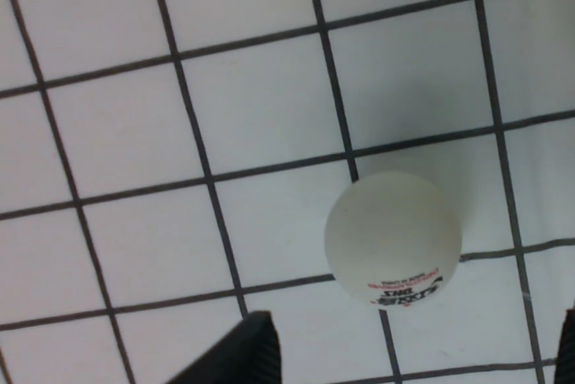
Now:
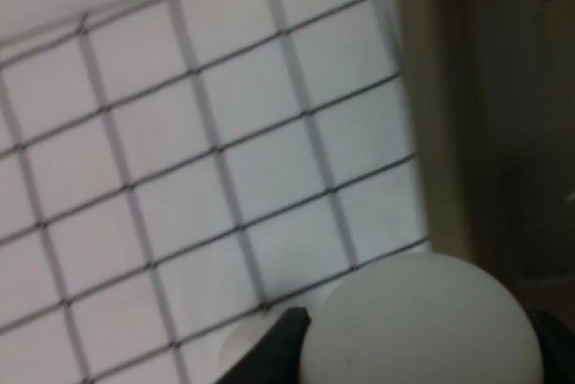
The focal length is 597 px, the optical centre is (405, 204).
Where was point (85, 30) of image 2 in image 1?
out of view
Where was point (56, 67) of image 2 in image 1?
out of view
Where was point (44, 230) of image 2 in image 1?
out of view
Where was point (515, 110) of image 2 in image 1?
out of view
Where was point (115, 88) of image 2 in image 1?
out of view
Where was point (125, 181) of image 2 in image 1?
out of view
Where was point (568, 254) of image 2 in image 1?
out of view
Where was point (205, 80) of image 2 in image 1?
out of view
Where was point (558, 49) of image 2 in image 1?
out of view
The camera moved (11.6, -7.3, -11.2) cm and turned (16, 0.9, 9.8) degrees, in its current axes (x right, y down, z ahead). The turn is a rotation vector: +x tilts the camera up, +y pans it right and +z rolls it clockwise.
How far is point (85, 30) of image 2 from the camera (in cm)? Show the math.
Match in image 1: out of view, so can't triangulate
Estimated depth ~ 30.5 cm
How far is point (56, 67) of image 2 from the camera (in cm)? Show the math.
Match in image 1: out of view, so can't triangulate
Estimated depth ~ 30.6 cm
